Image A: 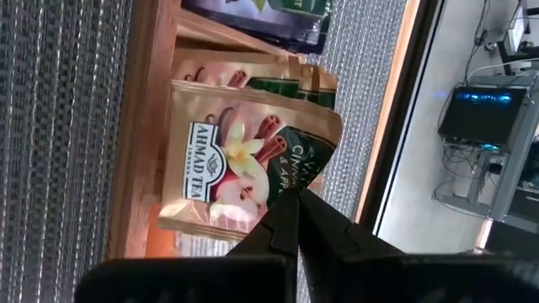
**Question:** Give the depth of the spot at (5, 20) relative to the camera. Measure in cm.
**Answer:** 11.1 centimetres.

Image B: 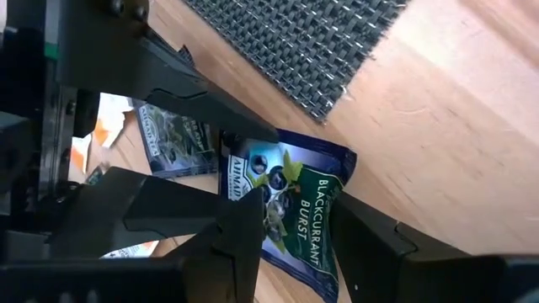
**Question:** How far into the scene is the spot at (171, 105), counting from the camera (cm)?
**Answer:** 11.3 centimetres.

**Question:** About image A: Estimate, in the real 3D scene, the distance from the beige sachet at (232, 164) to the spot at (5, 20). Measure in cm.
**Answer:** 11.0 centimetres.

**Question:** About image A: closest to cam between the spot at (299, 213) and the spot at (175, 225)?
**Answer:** The spot at (299, 213).

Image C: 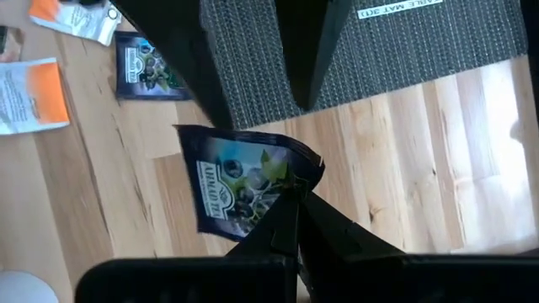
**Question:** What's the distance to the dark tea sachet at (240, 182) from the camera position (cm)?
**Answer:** 11.4 centimetres.

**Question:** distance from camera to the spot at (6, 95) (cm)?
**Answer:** 23.9 centimetres.

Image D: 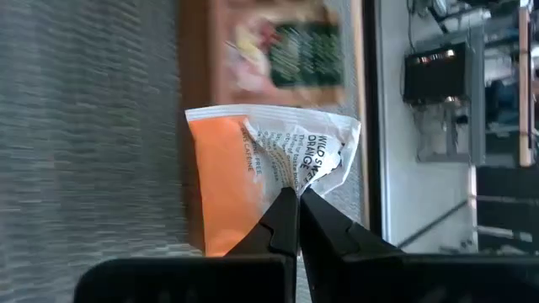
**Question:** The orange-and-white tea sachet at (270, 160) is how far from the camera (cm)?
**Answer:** 10.6 centimetres.

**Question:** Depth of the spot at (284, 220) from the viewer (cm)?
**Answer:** 7.6 centimetres.

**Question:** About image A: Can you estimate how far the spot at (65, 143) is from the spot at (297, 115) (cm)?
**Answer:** 11.4 centimetres.

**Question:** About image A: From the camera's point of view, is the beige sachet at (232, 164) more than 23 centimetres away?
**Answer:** No.

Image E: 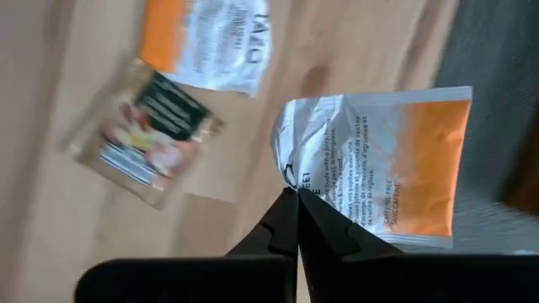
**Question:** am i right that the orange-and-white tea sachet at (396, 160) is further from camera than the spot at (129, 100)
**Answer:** No.

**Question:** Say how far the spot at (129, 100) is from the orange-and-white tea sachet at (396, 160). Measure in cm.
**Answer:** 15.4 centimetres.

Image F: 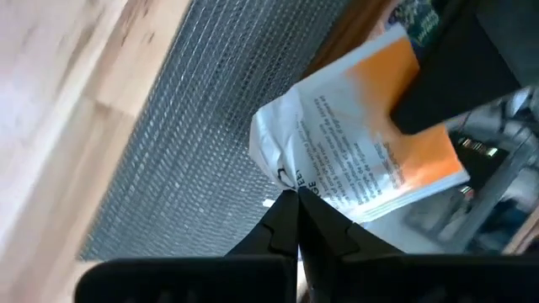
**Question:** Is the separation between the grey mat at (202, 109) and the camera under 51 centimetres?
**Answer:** Yes.

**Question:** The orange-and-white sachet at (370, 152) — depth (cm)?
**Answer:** 10.3 centimetres.

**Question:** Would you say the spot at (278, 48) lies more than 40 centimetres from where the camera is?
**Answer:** No.

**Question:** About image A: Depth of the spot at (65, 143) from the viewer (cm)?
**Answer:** 13.3 centimetres.

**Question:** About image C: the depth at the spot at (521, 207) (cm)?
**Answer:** 32.4 centimetres.

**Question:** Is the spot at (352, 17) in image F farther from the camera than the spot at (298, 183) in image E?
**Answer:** Yes.

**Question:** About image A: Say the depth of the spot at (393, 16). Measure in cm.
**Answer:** 26.9 centimetres.

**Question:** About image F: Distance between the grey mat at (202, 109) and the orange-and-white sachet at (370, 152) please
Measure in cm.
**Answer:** 16.4 centimetres.

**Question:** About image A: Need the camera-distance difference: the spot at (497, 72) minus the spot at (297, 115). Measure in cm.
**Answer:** 229.9 centimetres.

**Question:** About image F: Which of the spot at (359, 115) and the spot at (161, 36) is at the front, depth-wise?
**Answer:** The spot at (359, 115).

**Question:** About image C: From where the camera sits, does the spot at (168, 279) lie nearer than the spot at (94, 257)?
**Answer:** Yes.

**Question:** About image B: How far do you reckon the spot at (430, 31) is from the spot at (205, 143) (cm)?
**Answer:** 12.1 centimetres.

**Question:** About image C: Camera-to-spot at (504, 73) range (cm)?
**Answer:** 31.5 centimetres.

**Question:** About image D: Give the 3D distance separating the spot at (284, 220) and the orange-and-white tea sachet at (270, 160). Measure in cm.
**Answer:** 3.4 centimetres.

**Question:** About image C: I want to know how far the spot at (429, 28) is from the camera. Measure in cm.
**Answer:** 30.1 centimetres.

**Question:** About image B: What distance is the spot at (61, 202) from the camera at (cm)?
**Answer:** 11.7 centimetres.

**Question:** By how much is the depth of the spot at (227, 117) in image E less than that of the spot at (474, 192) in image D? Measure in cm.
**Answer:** 292.4 centimetres.

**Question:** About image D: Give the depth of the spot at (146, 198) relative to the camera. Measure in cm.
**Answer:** 16.5 centimetres.

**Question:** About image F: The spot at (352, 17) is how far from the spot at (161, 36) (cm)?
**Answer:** 17.2 centimetres.

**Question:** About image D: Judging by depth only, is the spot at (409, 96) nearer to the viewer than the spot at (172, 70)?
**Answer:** No.

